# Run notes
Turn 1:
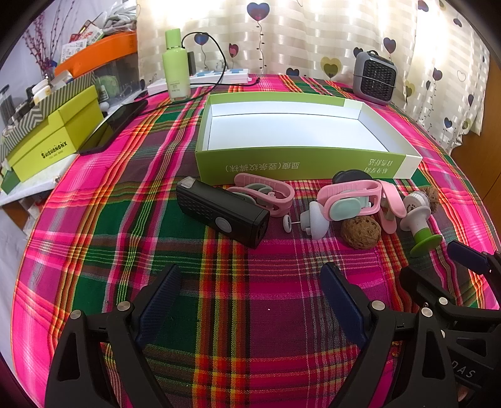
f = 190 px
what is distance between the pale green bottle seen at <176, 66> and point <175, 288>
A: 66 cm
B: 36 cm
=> B
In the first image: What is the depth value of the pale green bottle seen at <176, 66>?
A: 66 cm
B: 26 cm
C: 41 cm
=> B
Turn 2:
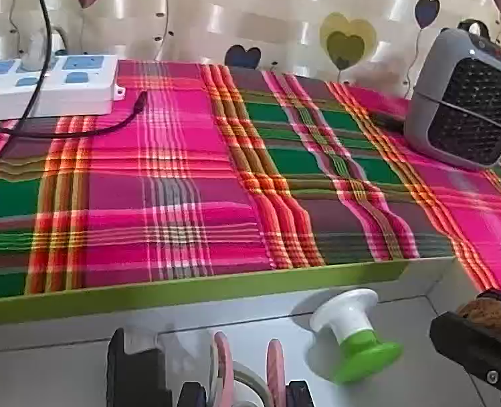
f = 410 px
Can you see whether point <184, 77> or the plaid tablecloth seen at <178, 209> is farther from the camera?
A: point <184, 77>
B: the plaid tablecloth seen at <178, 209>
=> A
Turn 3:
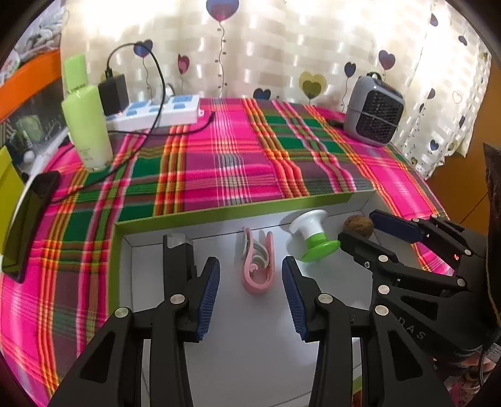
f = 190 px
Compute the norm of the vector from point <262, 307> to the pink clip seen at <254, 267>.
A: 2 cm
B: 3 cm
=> B
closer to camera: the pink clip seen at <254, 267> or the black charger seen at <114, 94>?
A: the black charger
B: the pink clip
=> B
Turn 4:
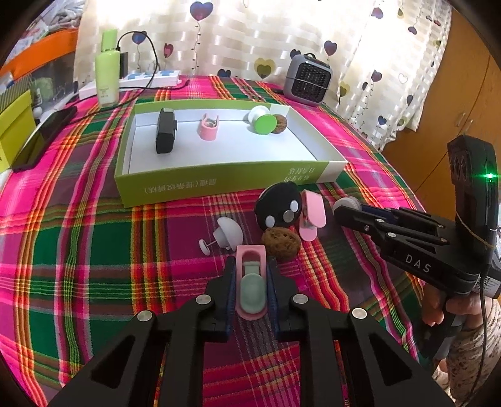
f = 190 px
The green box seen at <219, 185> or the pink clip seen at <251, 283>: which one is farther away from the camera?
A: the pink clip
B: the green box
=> B
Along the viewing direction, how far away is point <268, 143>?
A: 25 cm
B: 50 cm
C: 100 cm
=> A
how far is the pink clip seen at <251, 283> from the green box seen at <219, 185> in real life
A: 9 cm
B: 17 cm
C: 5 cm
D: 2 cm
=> A
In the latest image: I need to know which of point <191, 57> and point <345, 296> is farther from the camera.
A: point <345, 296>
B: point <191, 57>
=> B
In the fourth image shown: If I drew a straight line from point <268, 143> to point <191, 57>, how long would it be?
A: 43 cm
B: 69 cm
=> A
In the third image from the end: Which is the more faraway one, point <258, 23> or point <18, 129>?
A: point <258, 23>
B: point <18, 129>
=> A
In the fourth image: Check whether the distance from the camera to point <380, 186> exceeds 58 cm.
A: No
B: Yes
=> A
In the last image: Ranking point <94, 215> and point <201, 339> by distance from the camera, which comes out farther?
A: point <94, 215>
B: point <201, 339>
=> A
